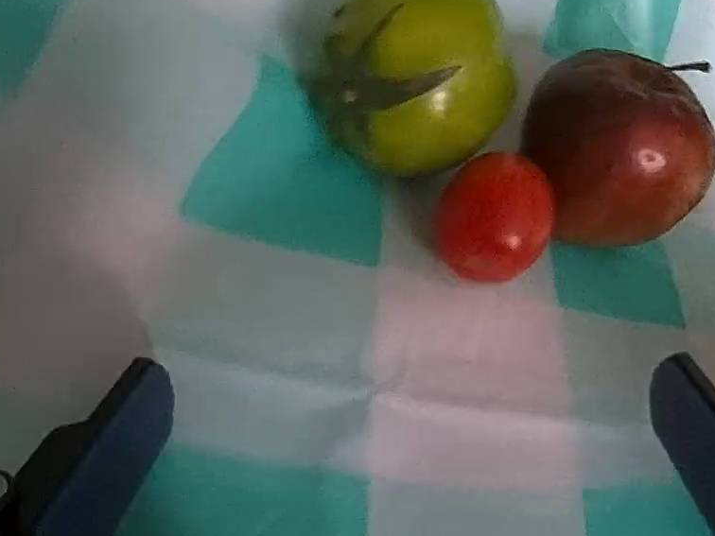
Prompt: Would a robot that believes the green tomato @ <417, 70> is further right than the dark red apple in this view be mistaken?
Response: yes

Prompt: On a mirror-reversed display of this view, which side of the dark red apple would the green tomato @ <417, 70> show up on, right or left?
Response: right

Prompt: Which side of the image has the small red tomato @ <495, 216> in it, left or right?
Response: right

